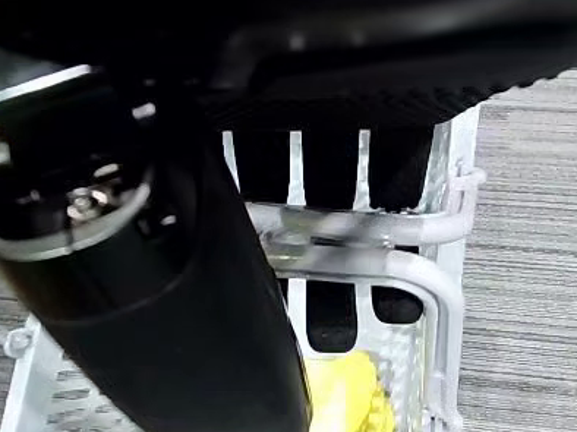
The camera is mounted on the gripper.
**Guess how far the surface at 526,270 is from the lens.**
65.5 cm

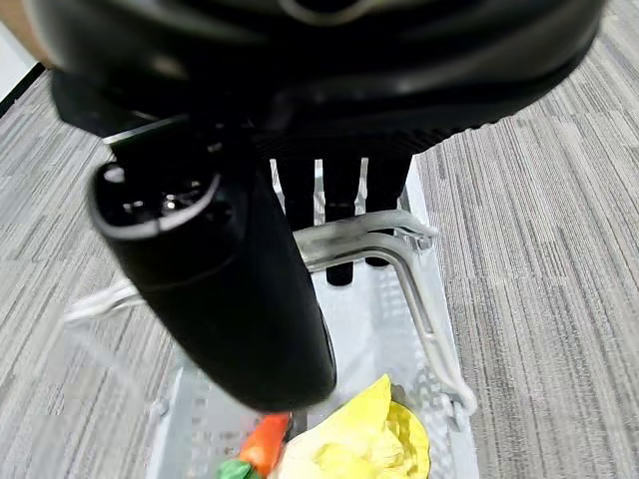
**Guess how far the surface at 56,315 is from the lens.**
86.3 cm

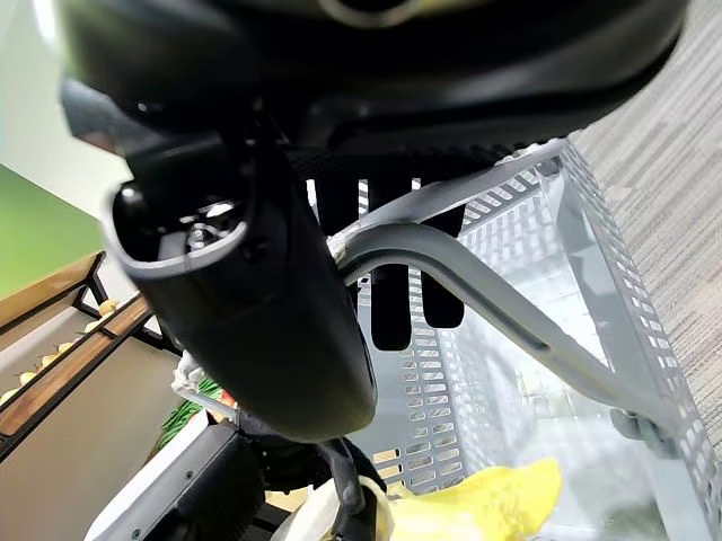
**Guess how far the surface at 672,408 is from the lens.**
14.4 cm

